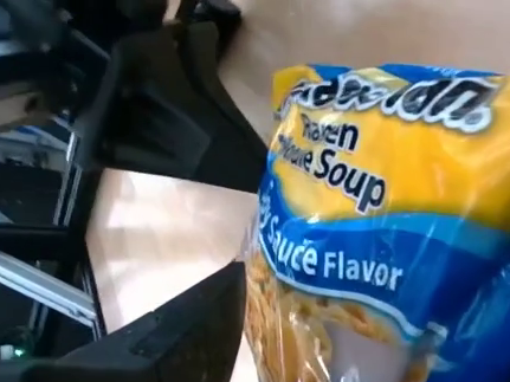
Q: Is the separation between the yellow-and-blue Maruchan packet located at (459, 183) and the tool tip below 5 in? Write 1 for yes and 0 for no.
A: 1
